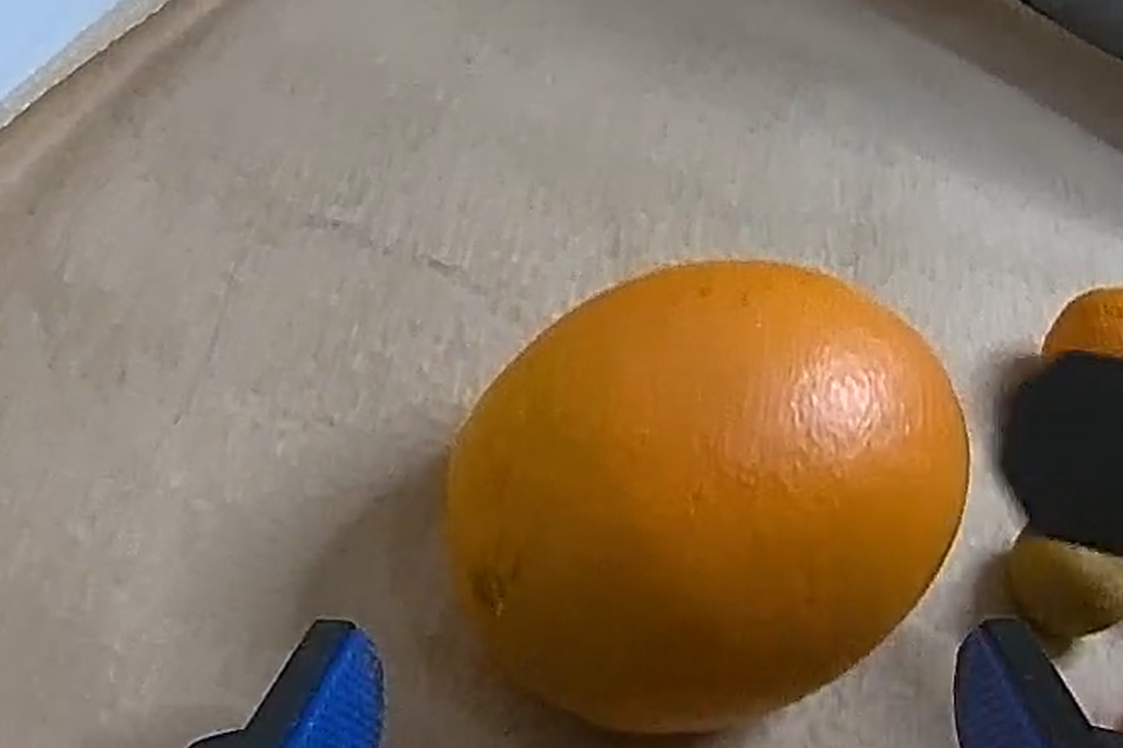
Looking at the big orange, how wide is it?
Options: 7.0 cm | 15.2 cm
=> 7.0 cm
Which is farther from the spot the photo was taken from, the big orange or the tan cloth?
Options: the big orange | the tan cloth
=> the tan cloth
